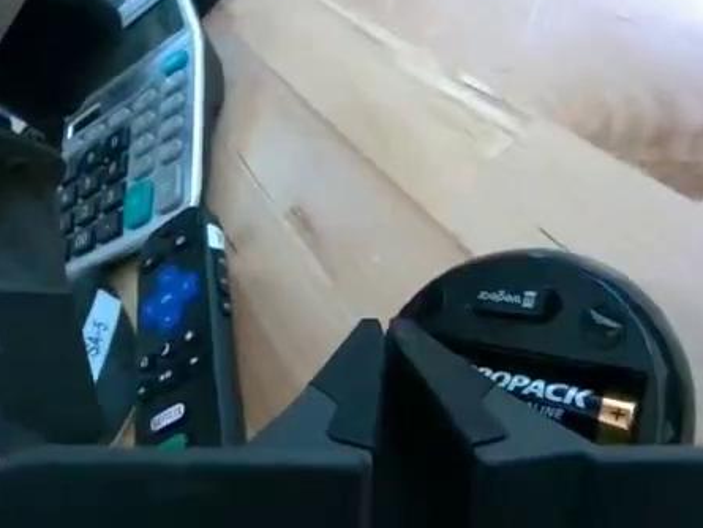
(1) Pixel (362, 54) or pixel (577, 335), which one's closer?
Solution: pixel (577, 335)
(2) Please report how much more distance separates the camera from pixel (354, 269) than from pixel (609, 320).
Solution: roughly 5.9 cm
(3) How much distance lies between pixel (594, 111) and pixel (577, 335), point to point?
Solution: roughly 6.7 cm
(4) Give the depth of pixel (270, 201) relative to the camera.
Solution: roughly 18.2 cm
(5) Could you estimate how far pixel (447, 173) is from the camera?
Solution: roughly 14.7 cm
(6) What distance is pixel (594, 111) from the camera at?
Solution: roughly 13.0 cm
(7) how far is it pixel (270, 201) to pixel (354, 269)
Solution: roughly 4.9 cm
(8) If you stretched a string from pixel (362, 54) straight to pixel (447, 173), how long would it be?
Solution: roughly 6.9 cm
